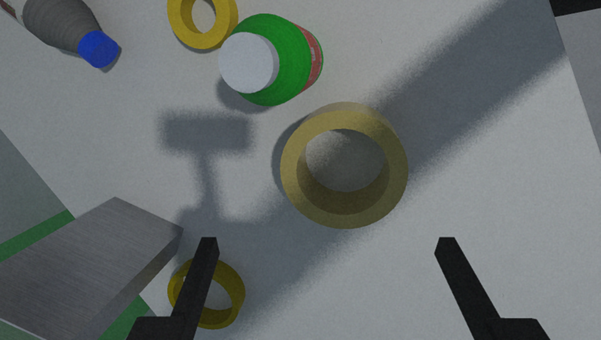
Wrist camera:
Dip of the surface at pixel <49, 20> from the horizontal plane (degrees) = 26
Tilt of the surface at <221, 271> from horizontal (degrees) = 90
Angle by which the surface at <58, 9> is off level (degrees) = 47
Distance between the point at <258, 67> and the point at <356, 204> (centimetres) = 16.1
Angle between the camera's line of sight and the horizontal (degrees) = 67
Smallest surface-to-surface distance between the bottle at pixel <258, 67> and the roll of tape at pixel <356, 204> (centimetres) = 2.1
